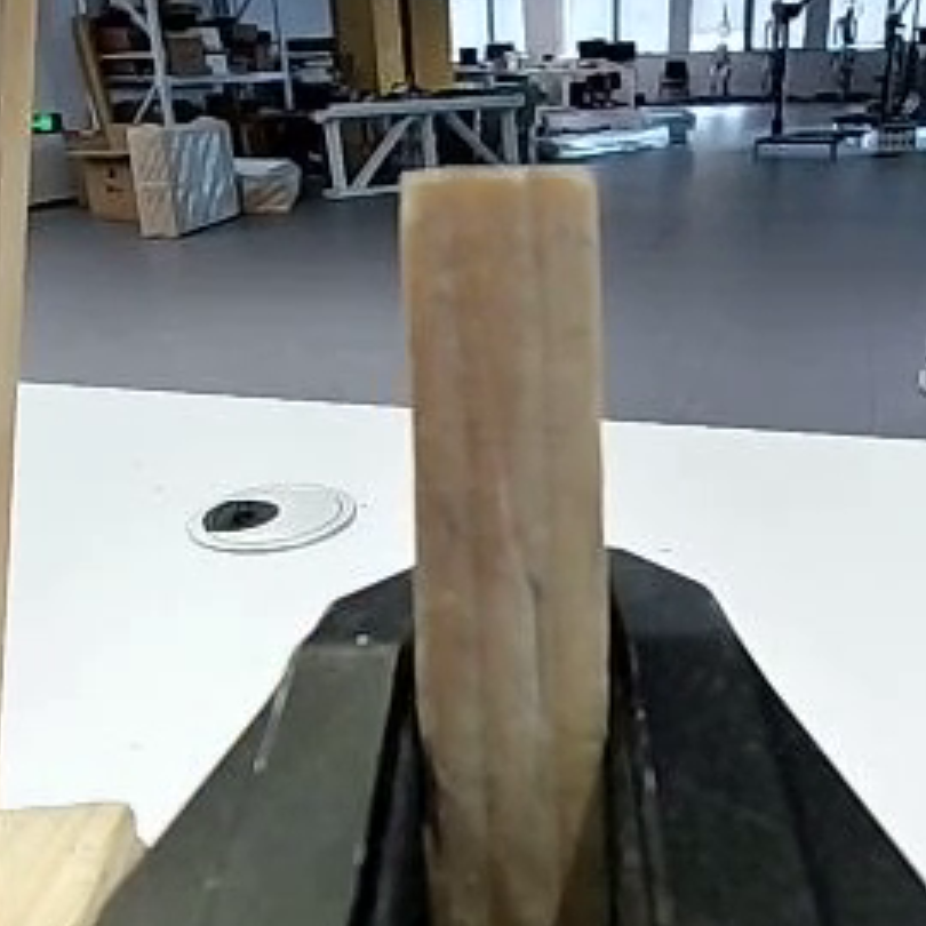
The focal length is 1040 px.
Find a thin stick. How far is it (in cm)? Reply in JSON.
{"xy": [502, 241], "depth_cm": 6.8}
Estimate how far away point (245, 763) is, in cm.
6.7
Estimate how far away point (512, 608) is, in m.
0.067
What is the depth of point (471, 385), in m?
0.068
